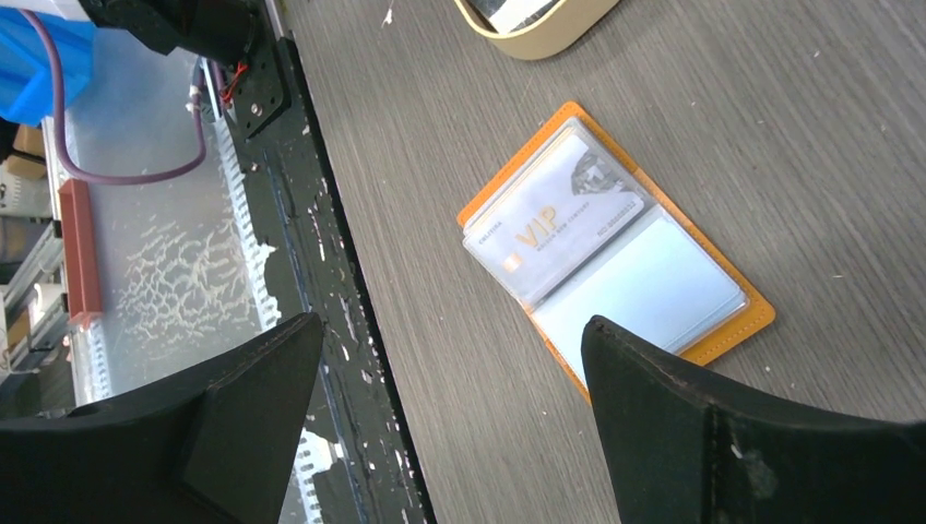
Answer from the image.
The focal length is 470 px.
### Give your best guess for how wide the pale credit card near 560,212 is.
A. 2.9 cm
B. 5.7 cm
B.

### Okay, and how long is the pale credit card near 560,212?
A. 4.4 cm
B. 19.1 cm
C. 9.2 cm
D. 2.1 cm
C.

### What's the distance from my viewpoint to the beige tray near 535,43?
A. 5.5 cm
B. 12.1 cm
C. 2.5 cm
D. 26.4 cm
D.

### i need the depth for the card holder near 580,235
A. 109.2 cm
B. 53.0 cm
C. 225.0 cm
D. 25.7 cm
D.

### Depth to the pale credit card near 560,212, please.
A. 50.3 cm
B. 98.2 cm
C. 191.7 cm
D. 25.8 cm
D.

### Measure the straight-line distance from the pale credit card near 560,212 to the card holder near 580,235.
1.6 cm

